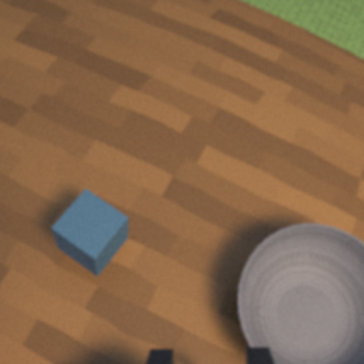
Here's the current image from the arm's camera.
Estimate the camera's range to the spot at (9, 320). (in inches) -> Approx. 18.6 inches.
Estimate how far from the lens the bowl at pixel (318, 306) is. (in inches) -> Approx. 20.3 inches.
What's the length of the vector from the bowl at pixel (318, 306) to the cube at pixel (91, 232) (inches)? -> Approx. 10.5 inches.
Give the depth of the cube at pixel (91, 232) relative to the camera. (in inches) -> Approx. 18.7 inches.
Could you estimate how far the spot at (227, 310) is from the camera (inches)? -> Approx. 19.9 inches.
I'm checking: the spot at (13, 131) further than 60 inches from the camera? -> Nope.
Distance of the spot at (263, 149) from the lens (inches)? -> Approx. 24.3 inches.
